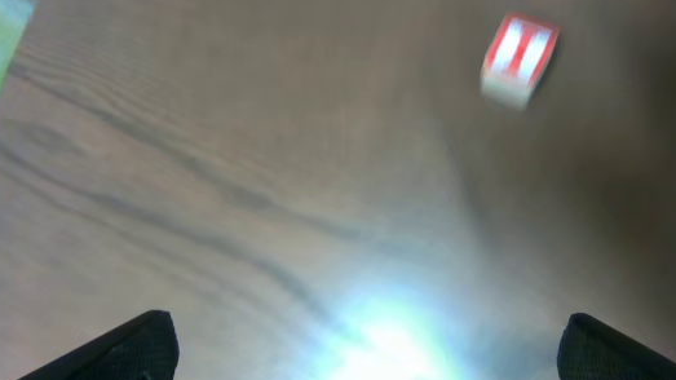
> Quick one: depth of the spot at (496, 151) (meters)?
0.247
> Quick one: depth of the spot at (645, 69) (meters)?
0.224
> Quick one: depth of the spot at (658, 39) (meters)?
0.223
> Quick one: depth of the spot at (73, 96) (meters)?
0.380
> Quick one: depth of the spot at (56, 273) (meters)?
0.362
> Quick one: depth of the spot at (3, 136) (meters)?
0.406
